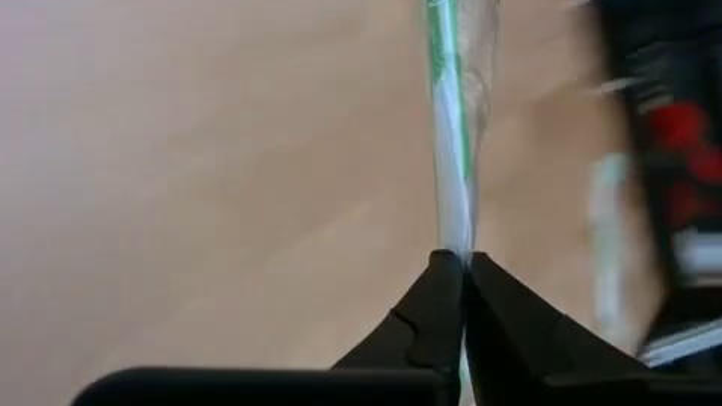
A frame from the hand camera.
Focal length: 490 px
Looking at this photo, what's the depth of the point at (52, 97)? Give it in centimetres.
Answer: Roughly 19.2 centimeters.
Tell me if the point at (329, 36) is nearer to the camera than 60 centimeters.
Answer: Yep.
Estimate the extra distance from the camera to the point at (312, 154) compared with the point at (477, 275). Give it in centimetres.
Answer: Roughly 17.6 centimeters.
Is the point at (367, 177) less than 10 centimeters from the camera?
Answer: Nope.
